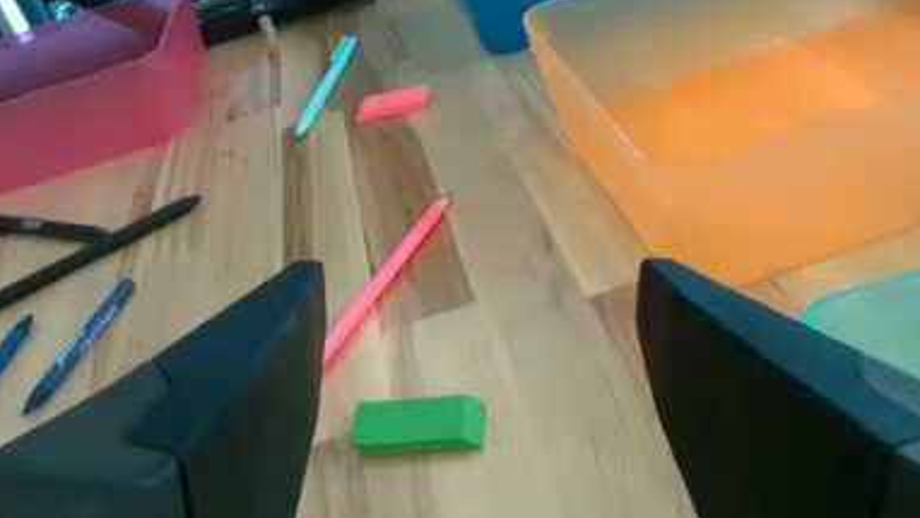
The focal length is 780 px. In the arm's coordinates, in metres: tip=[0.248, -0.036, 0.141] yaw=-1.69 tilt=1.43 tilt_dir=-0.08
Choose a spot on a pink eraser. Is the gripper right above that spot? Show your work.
Pink eraser: at (393, 104)
Spot straight below the gripper: below the image
Offset right in the image ~ -0.066 m
Offset up in the image ~ 0.385 m
Image right, in the arm's axes = (cos(yaw), sin(yaw)) = (cos(-1.69), sin(-1.69)) = (-0.119, -0.993)
Image up, in the arm's axes = (-sin(yaw), cos(yaw)) = (0.993, -0.119)
Move = offset right * image right + offset up * image up = -0.066 * (-0.119, -0.993) + 0.385 * (0.993, -0.119) = (0.390, 0.020) m
Target = tip + move = (0.248, -0.036) + (0.390, 0.020) = (0.638, -0.016) m
Distance to move = sqrt(0.390**2 + 0.020**2) = 0.391 m
Lined up (within 0.02 m)? 0.391 >= 0.02, so no
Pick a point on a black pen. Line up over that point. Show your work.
Black pen: at (174, 213)
Spot straight below the gripper: below the image
Offset right in the image ~ -0.203 m
Offset up in the image ~ 0.312 m
Image right, in the arm's axes = (cos(yaw), sin(yaw)) = (cos(-1.69), sin(-1.69)) = (-0.119, -0.993)
Image up, in the arm's axes = (-sin(yaw), cos(yaw)) = (0.993, -0.119)
Move = offset right * image right + offset up * image up = -0.203 * (-0.119, -0.993) + 0.312 * (0.993, -0.119) = (0.334, 0.164) m
Target = tip + move = (0.248, -0.036) + (0.334, 0.164) = (0.582, 0.128) m
Distance to move = sqrt(0.334**2 + 0.164**2) = 0.372 m
Already lined up (within 0.02 m)? 0.372 >= 0.02, so no
